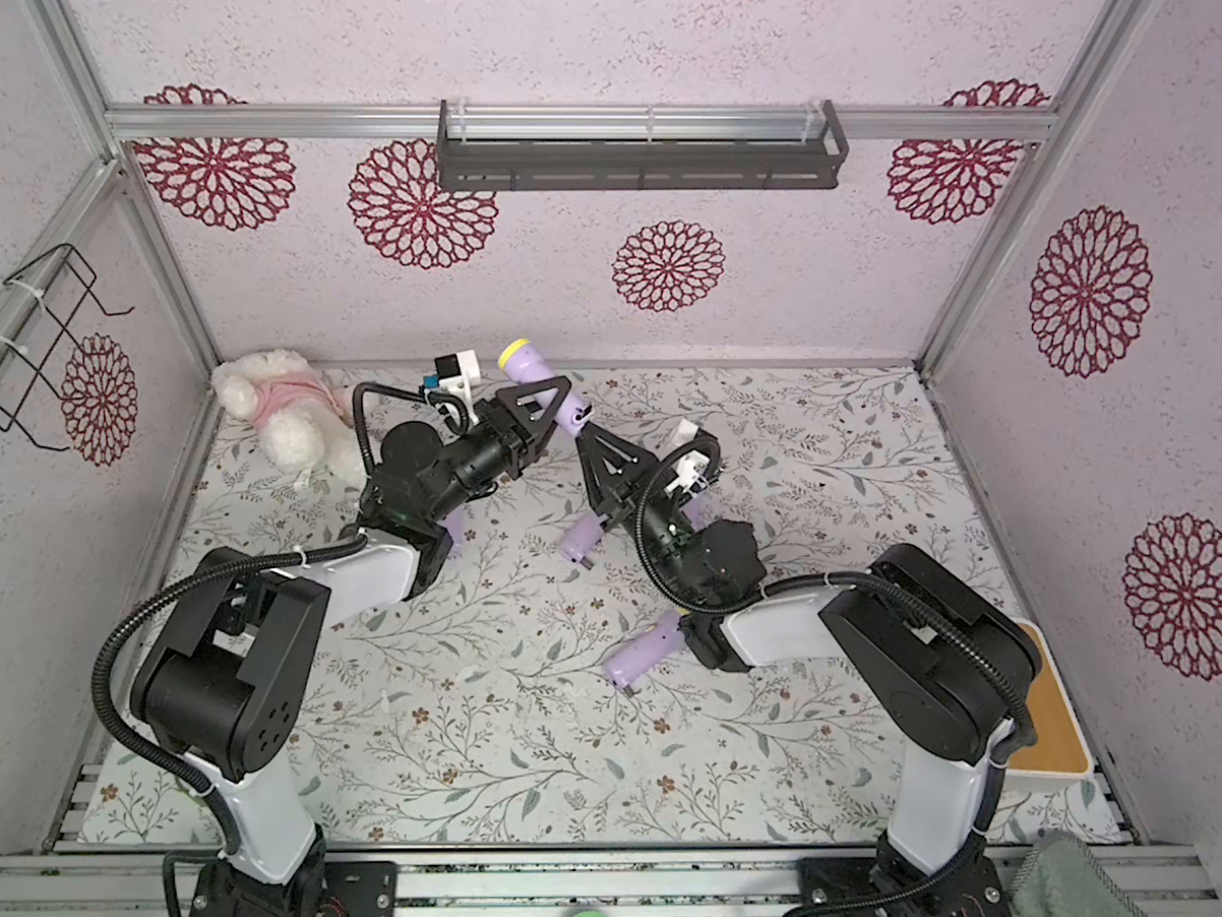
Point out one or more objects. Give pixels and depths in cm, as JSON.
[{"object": "white plush toy pink", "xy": [308, 422], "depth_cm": 93.3}]
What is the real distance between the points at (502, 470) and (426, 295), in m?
0.492
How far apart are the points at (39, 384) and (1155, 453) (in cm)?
119.6
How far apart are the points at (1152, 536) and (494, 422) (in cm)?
74.5
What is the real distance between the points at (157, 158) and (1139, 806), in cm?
142.3
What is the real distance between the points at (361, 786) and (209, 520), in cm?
43.7
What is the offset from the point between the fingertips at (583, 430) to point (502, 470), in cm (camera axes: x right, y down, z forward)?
-8.4, 4.1, -3.2
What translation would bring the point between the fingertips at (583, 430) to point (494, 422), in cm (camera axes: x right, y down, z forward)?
-9.1, -0.7, -5.7
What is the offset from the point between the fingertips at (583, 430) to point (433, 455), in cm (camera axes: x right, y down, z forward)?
-14.2, 2.4, -12.4
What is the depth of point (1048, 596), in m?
1.015
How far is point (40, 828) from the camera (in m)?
0.845
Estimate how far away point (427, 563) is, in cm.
71.4
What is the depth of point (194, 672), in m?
0.495
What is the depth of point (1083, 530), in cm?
94.8
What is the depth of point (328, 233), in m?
1.082
